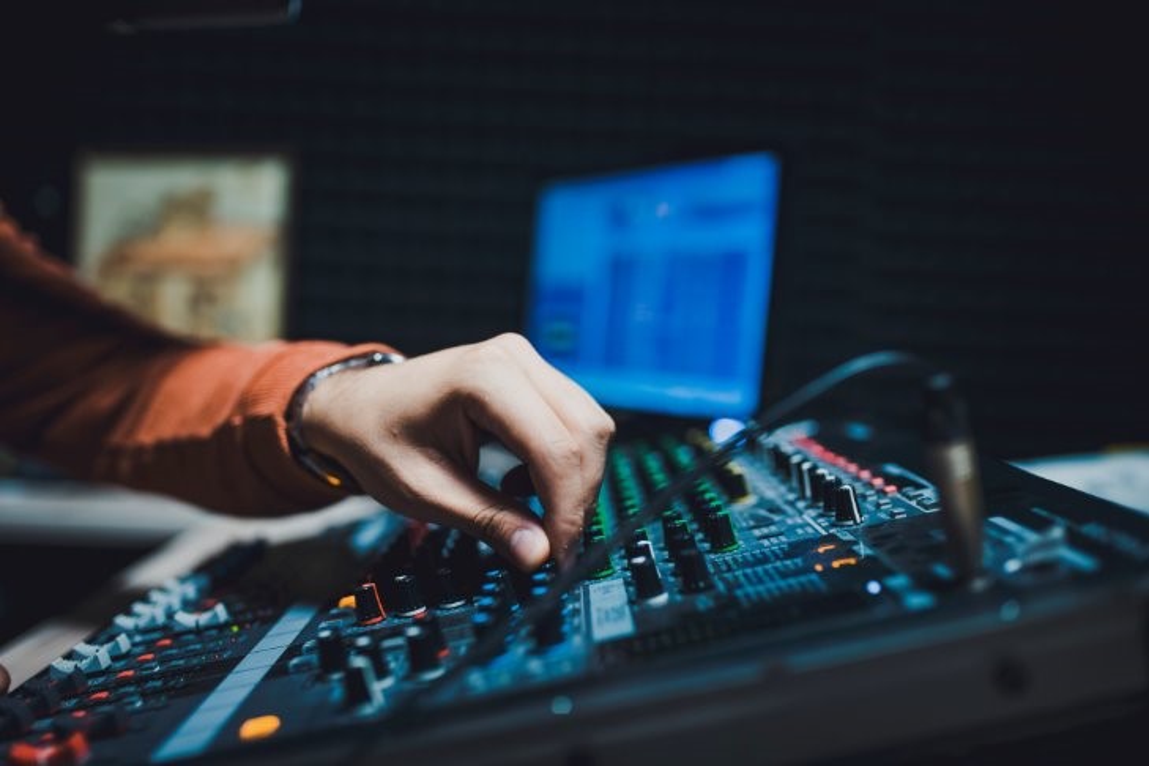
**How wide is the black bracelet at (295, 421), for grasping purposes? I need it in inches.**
2.4

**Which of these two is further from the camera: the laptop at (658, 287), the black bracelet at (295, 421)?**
laptop

